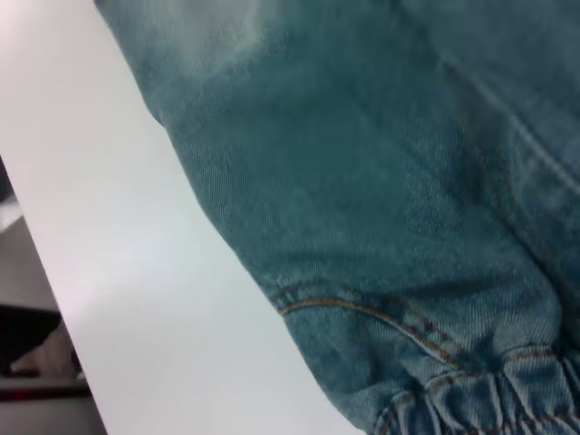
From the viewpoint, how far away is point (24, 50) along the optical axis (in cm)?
37.5

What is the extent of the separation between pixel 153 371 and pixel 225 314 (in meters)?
0.05

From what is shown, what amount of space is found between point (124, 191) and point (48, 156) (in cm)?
6.9

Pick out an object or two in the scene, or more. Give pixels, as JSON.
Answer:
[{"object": "waist", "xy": [489, 399]}]

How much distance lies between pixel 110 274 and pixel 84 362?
1.88 inches

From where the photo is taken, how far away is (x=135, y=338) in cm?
28.2

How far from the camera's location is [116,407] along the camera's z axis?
27.7 centimetres

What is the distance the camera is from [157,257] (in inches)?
11.33

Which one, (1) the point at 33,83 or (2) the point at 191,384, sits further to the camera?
(1) the point at 33,83

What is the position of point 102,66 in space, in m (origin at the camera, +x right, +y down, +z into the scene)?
(-0.118, -0.093, 0.338)

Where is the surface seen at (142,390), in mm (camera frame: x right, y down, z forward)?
(-76, 85, 273)

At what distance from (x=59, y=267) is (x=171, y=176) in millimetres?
87

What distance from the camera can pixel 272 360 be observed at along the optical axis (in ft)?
0.81

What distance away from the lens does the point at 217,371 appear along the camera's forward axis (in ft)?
0.84

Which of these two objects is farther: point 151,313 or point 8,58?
point 8,58

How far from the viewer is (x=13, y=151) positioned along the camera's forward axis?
0.36 meters

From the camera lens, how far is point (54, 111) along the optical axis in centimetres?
34.7
